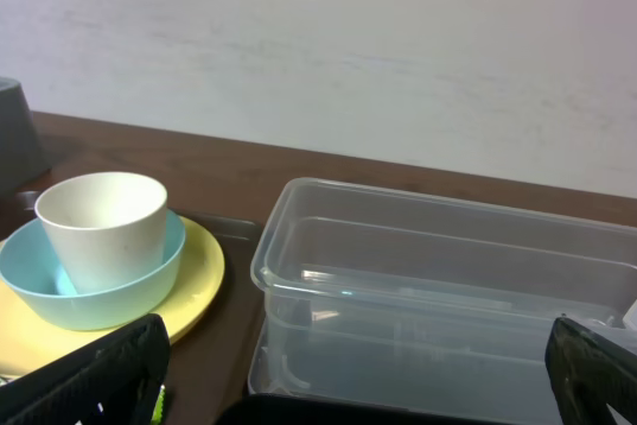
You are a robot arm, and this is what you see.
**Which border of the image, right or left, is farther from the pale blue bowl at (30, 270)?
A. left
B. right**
B.

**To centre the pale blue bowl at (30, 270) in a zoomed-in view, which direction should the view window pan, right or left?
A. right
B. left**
B.

